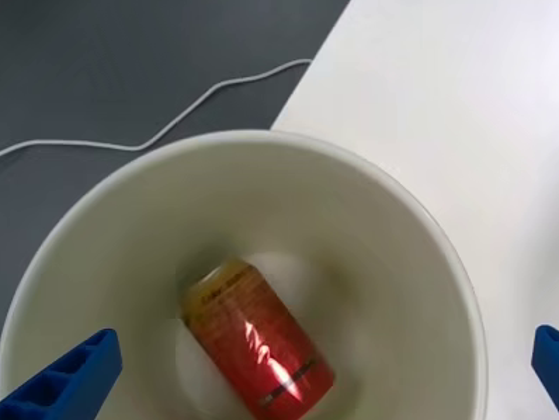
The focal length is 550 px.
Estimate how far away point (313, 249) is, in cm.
41.5
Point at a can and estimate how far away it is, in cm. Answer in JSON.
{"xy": [257, 347], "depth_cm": 37.5}
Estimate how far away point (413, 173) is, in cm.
50.9
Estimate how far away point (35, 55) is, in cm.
132.7
